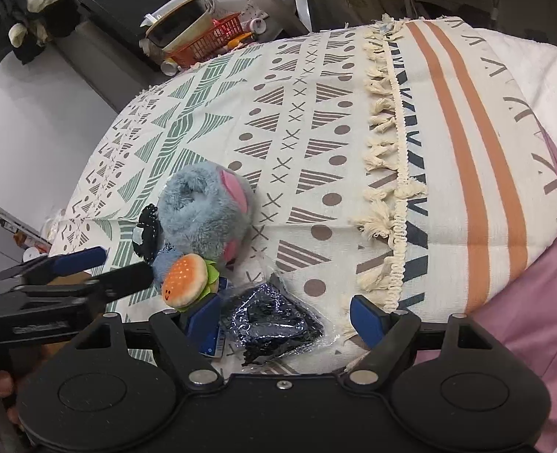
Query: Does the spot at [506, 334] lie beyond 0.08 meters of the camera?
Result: Yes.
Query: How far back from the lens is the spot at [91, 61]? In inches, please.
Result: Approx. 42.1 inches.
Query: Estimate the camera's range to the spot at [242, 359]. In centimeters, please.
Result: Approx. 20.2 centimeters.
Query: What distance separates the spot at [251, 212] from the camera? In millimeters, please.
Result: Approx. 271 millimeters.
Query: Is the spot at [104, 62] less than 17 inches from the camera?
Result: No.
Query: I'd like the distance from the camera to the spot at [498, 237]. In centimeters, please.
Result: Approx. 14.6 centimeters.
